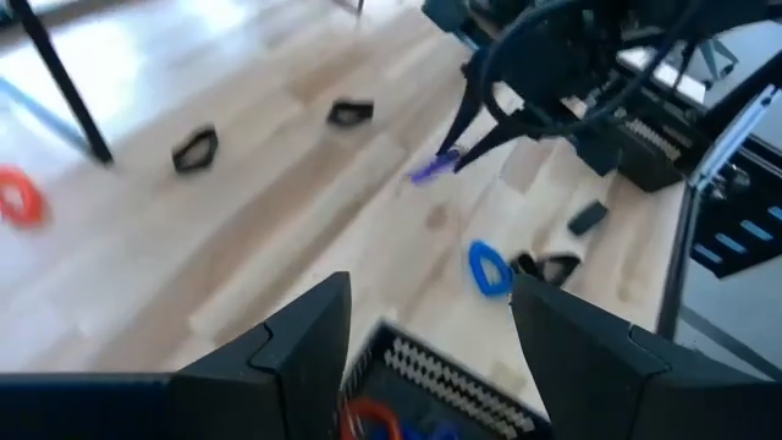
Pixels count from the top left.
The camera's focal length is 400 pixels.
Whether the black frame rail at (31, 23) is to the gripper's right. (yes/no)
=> no
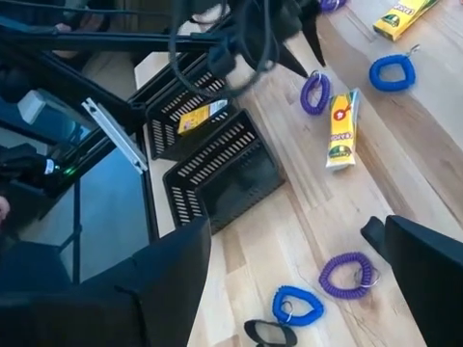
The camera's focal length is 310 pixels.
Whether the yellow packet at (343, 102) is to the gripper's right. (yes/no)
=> yes
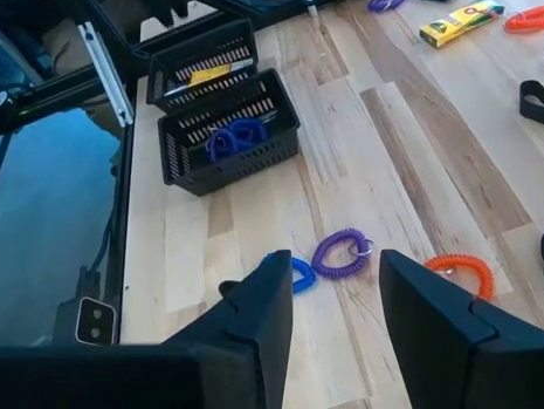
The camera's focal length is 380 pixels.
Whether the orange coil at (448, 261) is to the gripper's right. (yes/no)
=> yes
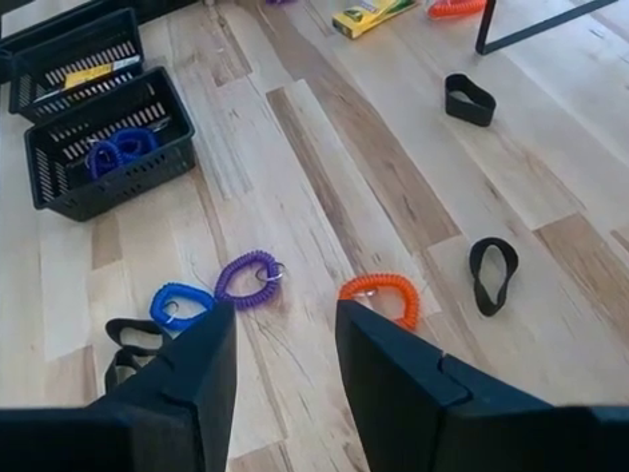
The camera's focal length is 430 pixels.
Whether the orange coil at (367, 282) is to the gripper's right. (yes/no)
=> yes
